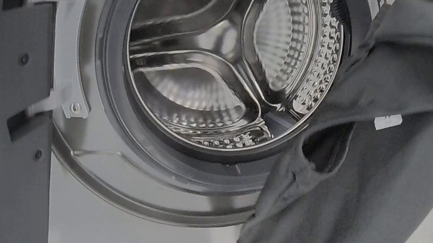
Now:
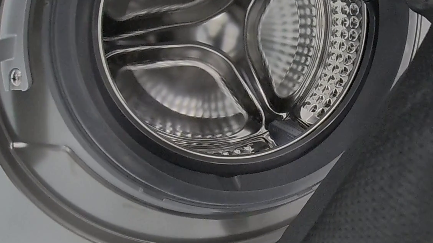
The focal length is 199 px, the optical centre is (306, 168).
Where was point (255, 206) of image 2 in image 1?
[252, 187]
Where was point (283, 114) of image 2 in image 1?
[277, 106]
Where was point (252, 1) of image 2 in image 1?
[248, 8]
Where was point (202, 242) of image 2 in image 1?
[213, 214]
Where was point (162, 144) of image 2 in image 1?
[182, 143]
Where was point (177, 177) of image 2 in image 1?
[198, 168]
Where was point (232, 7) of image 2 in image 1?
[230, 14]
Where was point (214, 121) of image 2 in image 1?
[215, 112]
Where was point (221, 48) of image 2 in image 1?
[221, 50]
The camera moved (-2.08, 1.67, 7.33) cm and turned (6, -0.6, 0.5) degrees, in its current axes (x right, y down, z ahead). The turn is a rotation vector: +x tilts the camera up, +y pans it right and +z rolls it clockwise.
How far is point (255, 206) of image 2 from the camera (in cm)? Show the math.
Same point in image 1: (252, 187)
Lens distortion: small
Corrected for the turn = (252, 187) rotated by (-6, 0.6, -0.5) degrees = (254, 209)
Shift in y = 209 - 206 = 3 px, too small to triangulate
Depth: about 19.8 cm
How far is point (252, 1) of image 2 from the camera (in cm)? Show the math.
Same point in image 1: (248, 8)
Lens distortion: too large to triangulate
Depth: about 29.7 cm
